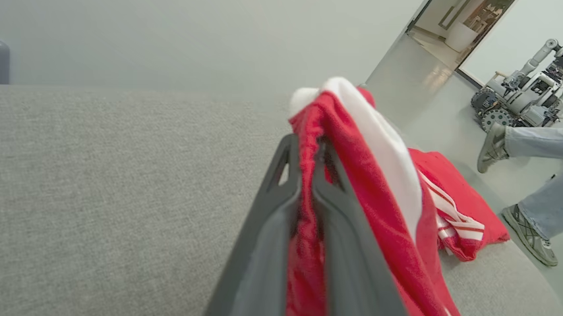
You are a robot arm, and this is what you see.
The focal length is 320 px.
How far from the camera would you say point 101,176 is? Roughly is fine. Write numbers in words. twenty-three centimetres
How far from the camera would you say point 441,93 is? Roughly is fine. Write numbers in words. two hundred seventy-seven centimetres
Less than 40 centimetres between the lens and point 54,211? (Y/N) Y
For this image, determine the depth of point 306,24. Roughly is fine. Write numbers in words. seventy-four centimetres
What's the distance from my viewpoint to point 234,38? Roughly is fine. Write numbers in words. sixty-six centimetres
